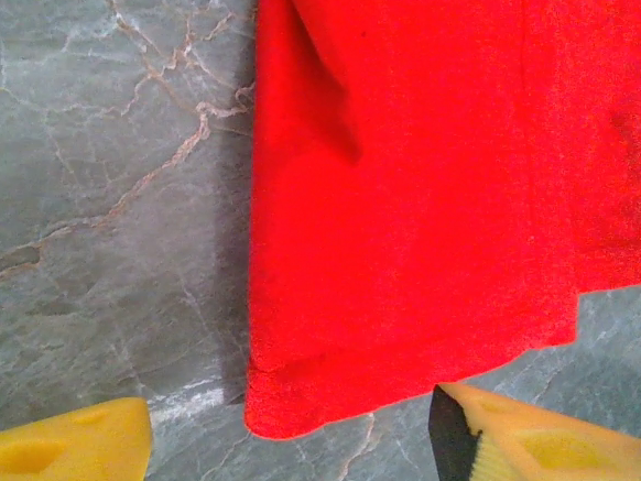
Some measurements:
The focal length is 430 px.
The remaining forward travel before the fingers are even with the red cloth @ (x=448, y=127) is 8.0 cm.
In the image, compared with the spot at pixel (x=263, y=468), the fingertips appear higher.
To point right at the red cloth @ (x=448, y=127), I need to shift 5.3 cm right and 4.5 cm up.
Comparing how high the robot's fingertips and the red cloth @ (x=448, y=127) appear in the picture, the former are lower.
